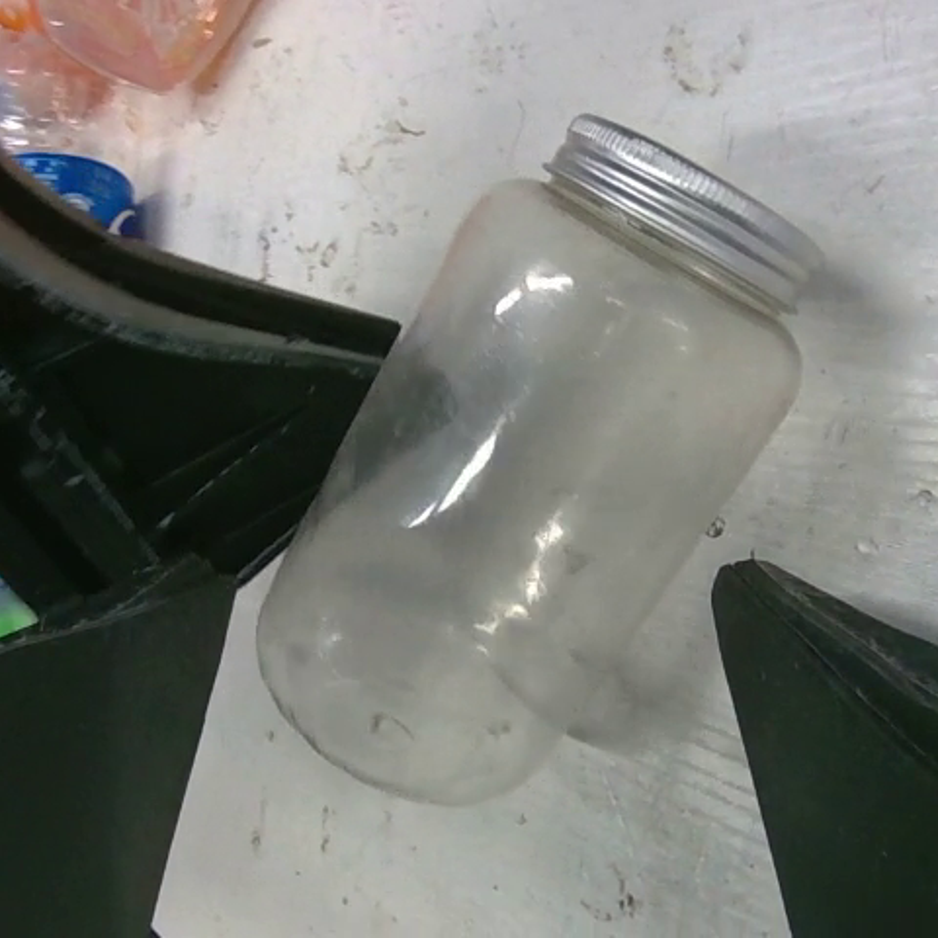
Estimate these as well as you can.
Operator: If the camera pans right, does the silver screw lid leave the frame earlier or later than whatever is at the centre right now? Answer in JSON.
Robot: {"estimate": "later"}
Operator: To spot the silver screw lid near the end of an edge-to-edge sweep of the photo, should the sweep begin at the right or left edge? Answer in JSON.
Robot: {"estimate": "left"}
